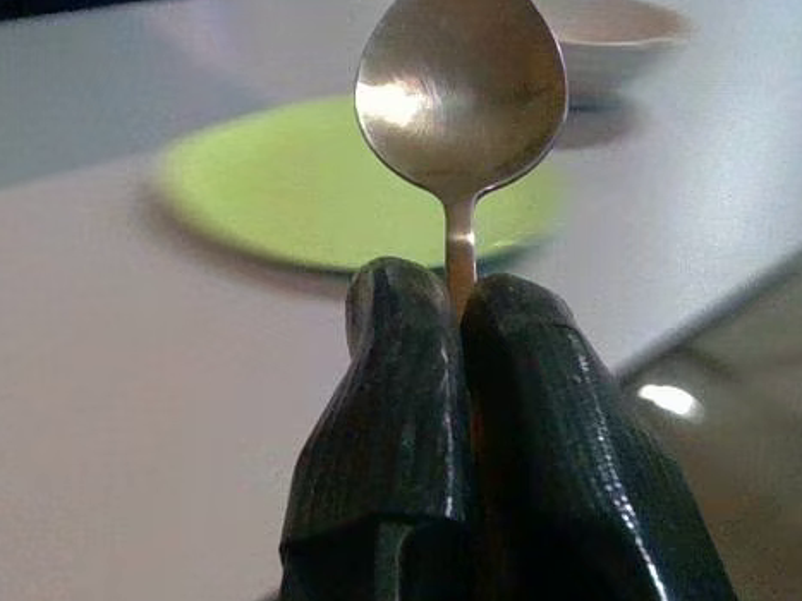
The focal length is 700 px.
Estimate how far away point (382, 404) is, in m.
0.065
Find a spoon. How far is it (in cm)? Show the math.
Location: (462, 83)
Endpoints: (356, 79), (528, 171)
Span in the image = √((528 - 356)² + (171 - 79)²) = 195 px
True span ≈ 3.8 cm
Distance = focal length × true span / span in the image = 700 × 3.8 / 195 = 13.6 cm
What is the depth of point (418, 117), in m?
0.131
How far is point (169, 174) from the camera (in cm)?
43.5
